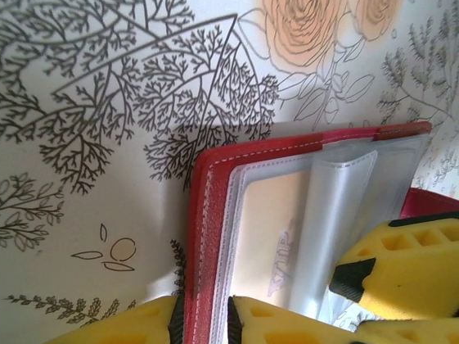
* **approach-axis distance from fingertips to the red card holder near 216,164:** 1.1 cm
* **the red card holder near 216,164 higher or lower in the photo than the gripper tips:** Higher
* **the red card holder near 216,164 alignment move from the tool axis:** Right by 0.3 cm, up by 4.1 cm
